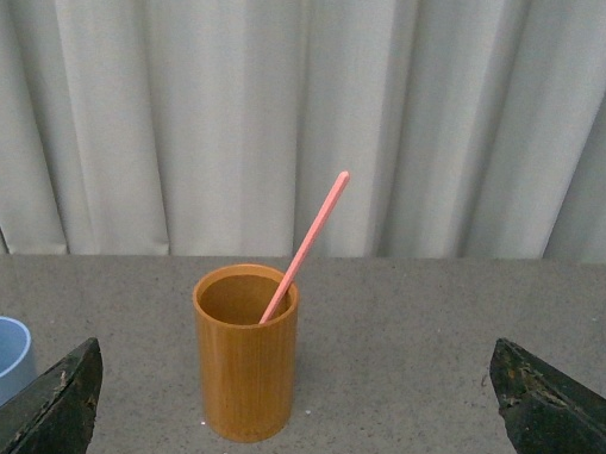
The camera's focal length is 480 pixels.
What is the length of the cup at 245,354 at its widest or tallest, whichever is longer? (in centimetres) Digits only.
14.8
